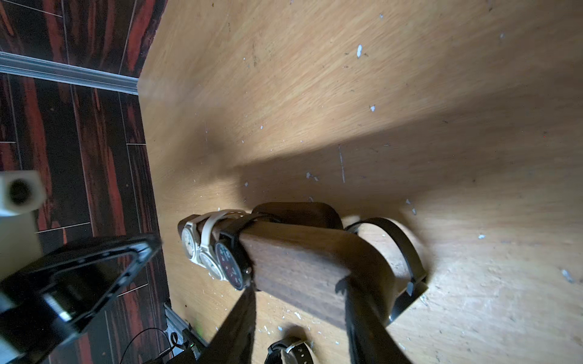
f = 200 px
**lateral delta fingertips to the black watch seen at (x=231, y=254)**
left by 0.045 metres

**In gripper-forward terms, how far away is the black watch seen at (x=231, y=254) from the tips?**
around 0.042 metres

